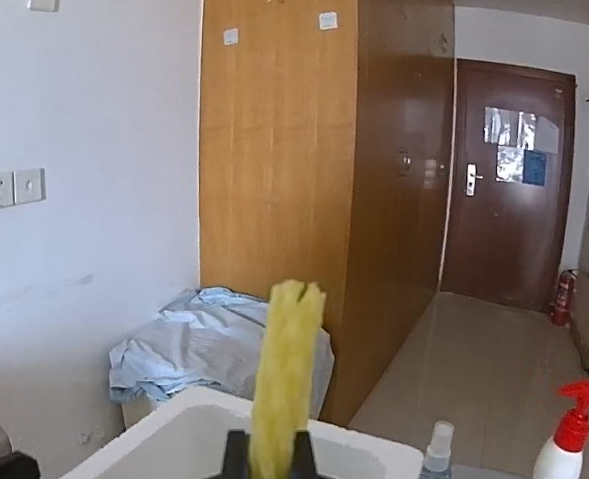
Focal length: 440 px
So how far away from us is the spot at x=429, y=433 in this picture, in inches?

about 66.4 inches

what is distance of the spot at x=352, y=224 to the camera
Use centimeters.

about 141.5 centimeters

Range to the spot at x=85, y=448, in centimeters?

about 118.8 centimeters

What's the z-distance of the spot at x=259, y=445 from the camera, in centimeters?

about 9.6 centimeters

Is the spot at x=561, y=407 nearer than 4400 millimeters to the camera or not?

yes

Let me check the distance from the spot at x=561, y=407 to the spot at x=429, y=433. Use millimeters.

about 852 millimeters

